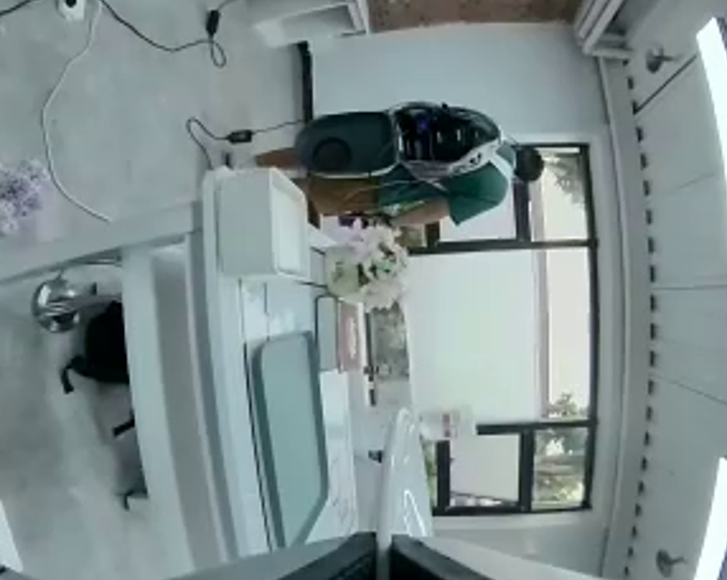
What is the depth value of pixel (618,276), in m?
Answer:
3.03
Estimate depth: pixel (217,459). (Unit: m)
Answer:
0.46
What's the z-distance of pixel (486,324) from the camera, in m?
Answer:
3.46
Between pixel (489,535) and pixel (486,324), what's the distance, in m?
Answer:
1.99
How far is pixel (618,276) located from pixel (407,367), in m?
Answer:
2.12
